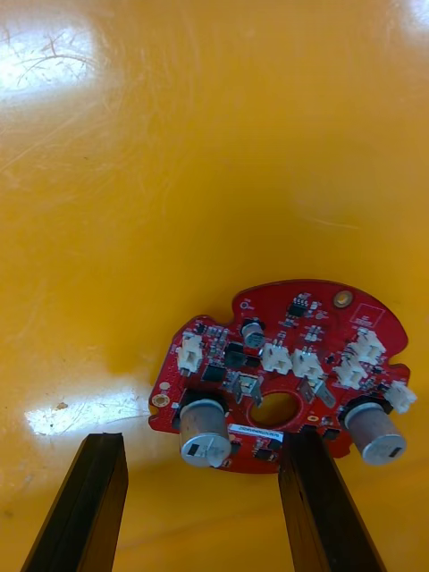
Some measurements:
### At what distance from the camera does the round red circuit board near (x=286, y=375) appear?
~11.9 cm

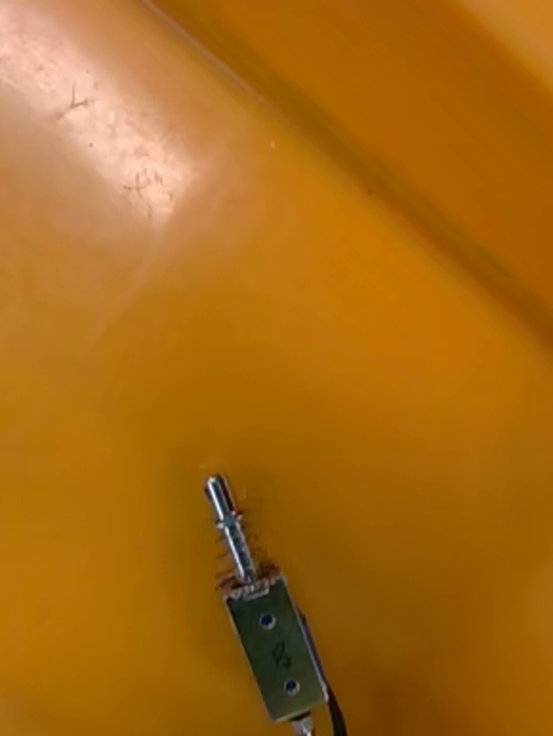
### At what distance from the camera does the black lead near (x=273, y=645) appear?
~15.2 cm

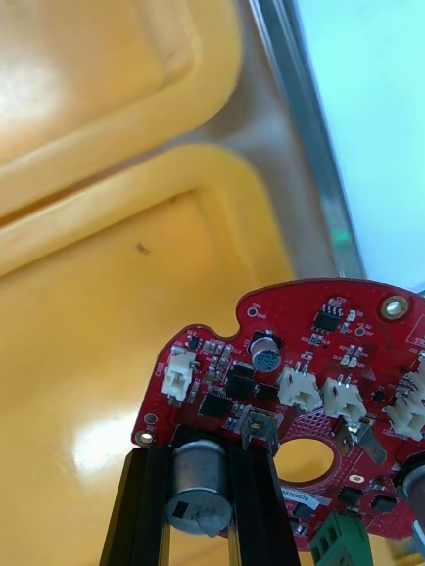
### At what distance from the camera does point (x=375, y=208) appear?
~21.7 cm

